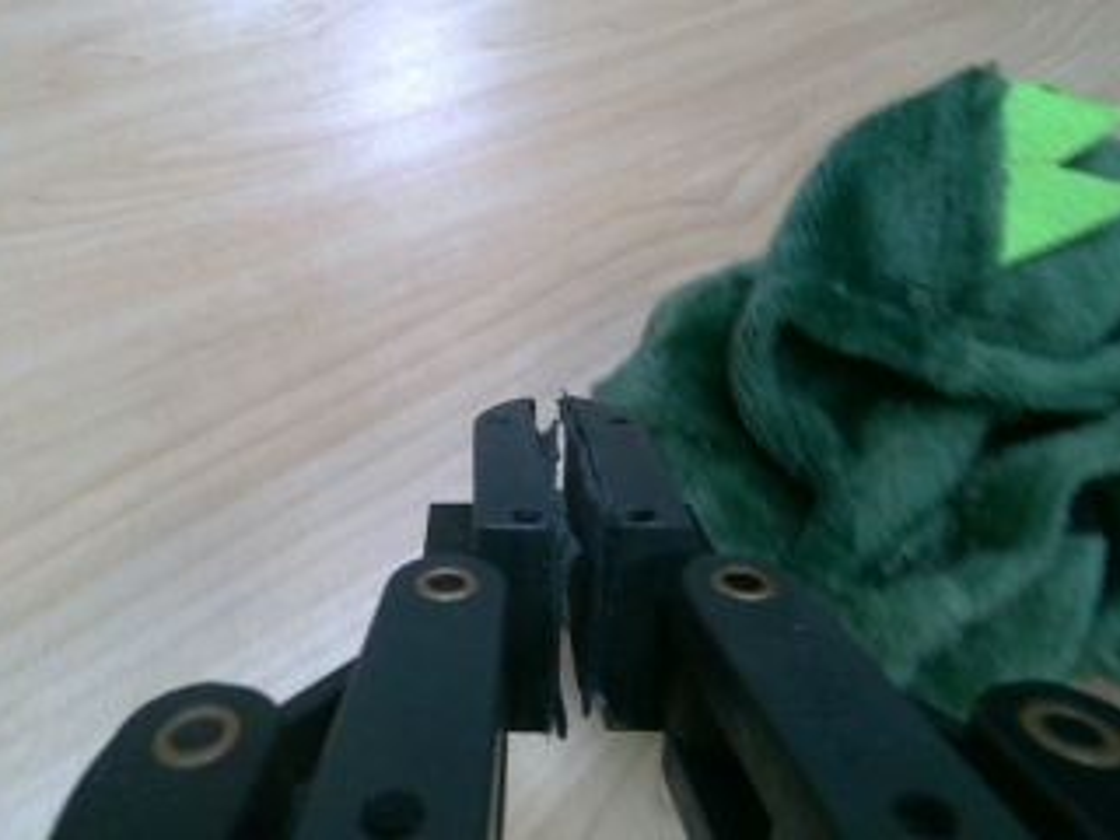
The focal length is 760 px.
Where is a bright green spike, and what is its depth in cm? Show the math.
Position in the image: (1062, 201)
Edge pixels: (1054, 164), (1081, 233)
Size in pixels = √((1081 - 1054)² + (233 - 164)²) = 74 px
Actual size ≈ 1.4 cm
Depth = focal length · actual size / size in pixels = 760 · 1.4 / 74 = 14.4 cm
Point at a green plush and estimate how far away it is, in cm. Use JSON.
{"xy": [918, 393], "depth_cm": 13.9}
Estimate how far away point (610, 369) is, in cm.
21.6
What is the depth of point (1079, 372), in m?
0.138
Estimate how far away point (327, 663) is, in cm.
16.7
